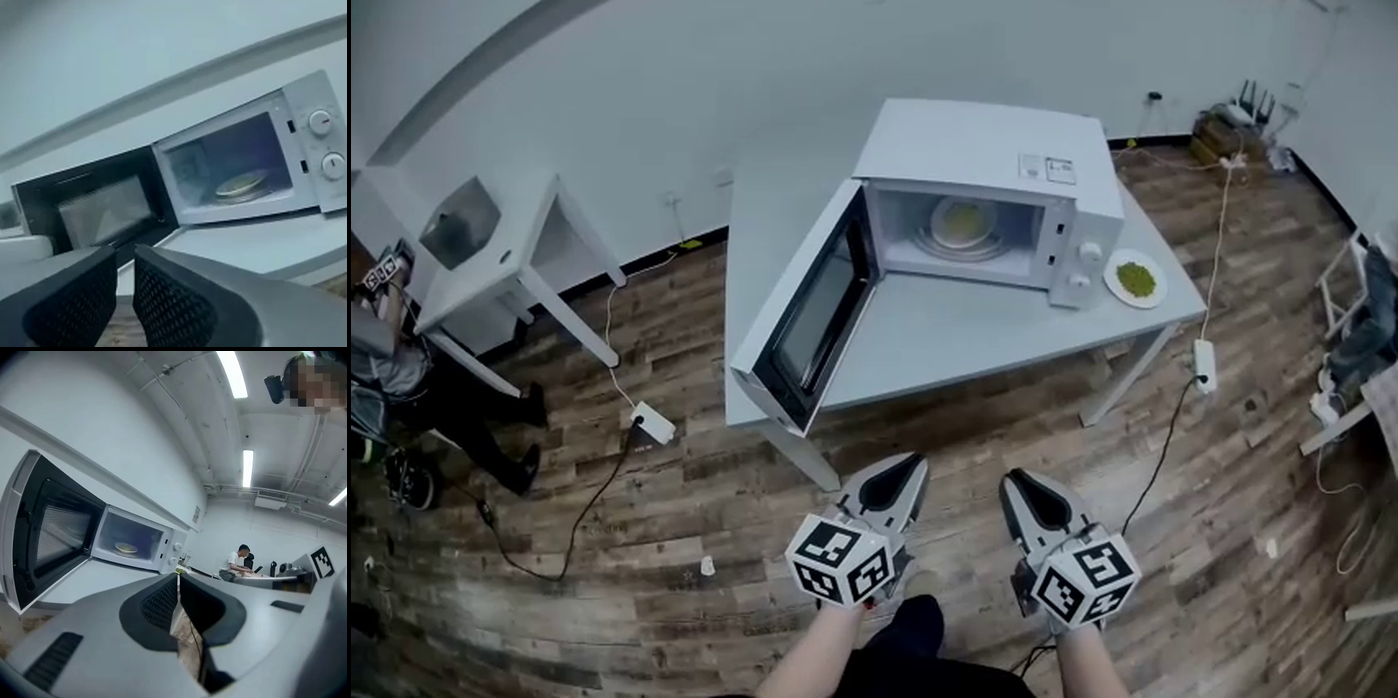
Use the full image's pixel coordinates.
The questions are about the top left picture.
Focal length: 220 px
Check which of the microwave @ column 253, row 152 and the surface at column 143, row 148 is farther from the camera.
The microwave @ column 253, row 152 is more distant.
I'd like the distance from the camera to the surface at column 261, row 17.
About 1.398m from the camera.
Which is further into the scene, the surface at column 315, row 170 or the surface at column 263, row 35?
The surface at column 263, row 35 is more distant.
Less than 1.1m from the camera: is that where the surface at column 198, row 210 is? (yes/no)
yes
